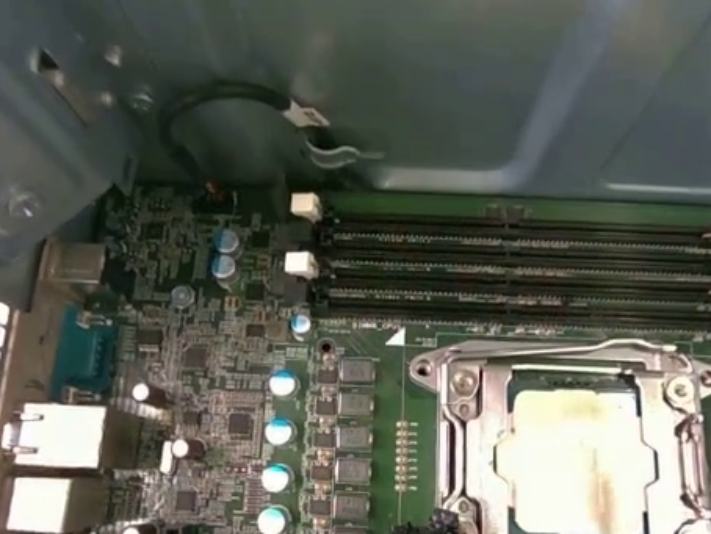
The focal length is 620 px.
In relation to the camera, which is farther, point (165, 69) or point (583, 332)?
point (583, 332)

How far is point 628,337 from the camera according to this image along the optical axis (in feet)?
0.66

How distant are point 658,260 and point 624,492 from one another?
80 millimetres

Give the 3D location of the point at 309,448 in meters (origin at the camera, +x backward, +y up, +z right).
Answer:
(-0.195, -0.058, -0.015)

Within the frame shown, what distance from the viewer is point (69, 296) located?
202 millimetres

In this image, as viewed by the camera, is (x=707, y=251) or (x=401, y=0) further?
(x=707, y=251)

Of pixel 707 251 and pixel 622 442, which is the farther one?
pixel 707 251

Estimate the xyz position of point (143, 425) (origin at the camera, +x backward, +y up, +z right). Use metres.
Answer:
(-0.200, -0.051, -0.068)

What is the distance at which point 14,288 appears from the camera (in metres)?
0.18

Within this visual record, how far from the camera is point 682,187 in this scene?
8.31 inches

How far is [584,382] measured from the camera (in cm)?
19.5

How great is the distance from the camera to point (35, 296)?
18.5 centimetres

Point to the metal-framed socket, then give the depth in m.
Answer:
(469, 392), 0.195 m

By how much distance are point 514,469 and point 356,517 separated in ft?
0.17

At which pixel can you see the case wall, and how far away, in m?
(401, 61), 0.162 m

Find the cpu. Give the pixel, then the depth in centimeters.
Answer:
(580, 462), 18.4 centimeters

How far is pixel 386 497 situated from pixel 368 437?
0.02 meters

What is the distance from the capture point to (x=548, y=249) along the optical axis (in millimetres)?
212

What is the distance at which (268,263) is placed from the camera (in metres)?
0.22

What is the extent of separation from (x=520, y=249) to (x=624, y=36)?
0.273ft
